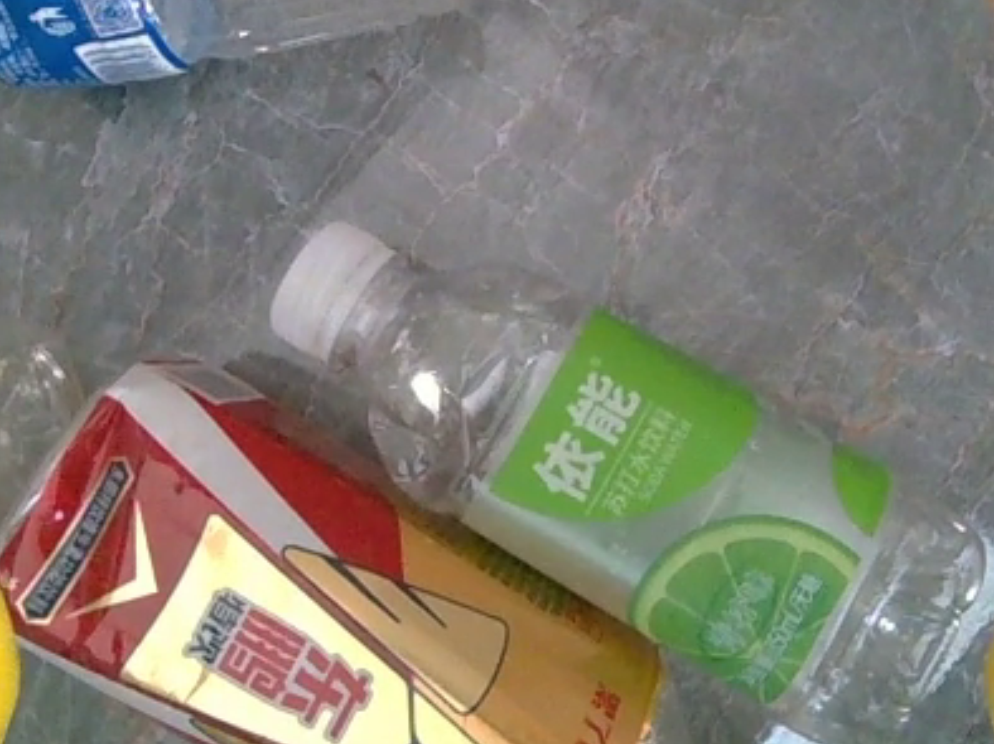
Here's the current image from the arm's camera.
Input: Imagine looking back at the camera from the far side of the scene. Would the red-and-gold bottle at pixel column 339, row 677 be on your left or right compared to the green-labelled bottle at pixel column 654, row 510?
Output: right
Input: Suppose the image were accidentally flipped horizontally. Would the green-labelled bottle at pixel column 654, row 510 then show up to the right or left of the red-and-gold bottle at pixel column 339, row 677?
Output: left
